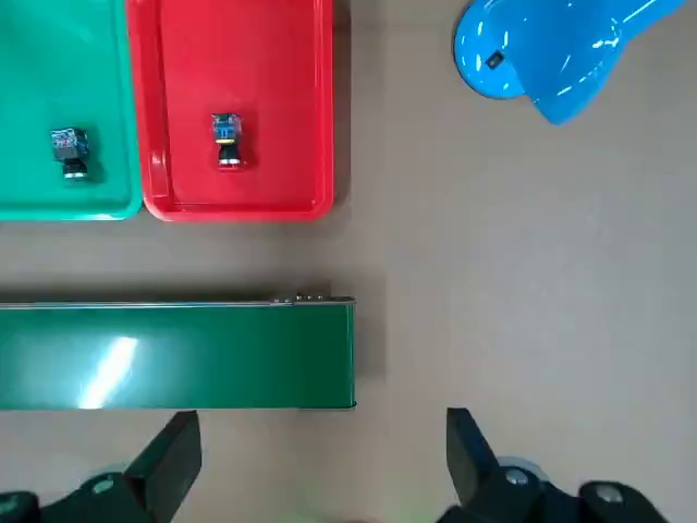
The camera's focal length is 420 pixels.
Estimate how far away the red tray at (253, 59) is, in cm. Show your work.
Real size ≈ 25.9 cm
Opposite edges: (137, 110), (332, 110)
Size in pixels = 332 − 137 = 195 px
Distance from the camera = focal length × real size ÷ size in pixels = 420 × 25.9 ÷ 195 = 55.8 cm
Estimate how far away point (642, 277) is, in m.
0.624
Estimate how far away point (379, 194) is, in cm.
60.5
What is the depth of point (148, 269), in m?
0.627
